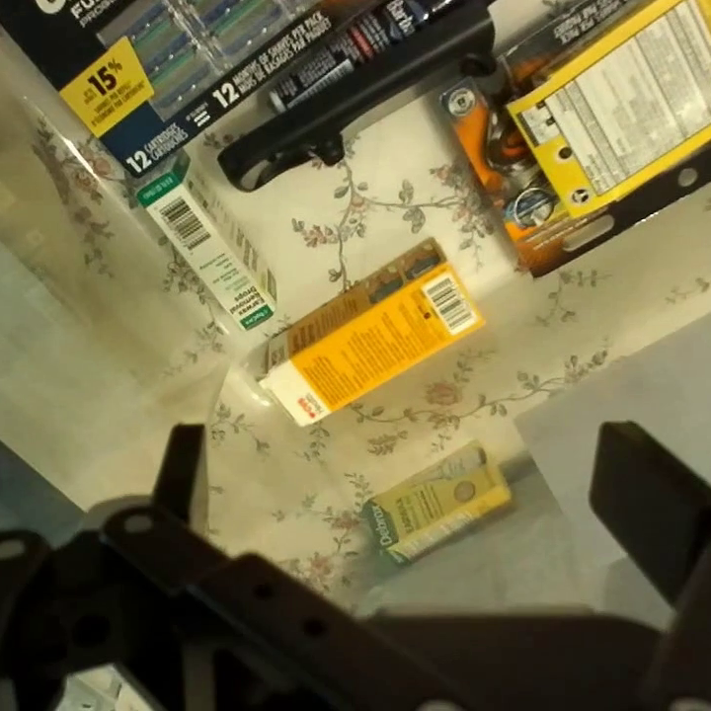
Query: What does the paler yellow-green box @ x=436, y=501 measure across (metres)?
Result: 0.052 metres, roughly.
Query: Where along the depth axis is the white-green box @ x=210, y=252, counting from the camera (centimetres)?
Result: That's 41.3 centimetres.
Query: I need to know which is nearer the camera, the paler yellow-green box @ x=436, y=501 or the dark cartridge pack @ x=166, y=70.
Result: The dark cartridge pack is closer to the camera.
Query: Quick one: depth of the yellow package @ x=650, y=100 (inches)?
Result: Its depth is about 15.3 inches.
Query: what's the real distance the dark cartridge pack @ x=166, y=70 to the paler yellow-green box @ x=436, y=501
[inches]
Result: I'd say 13.7 inches.
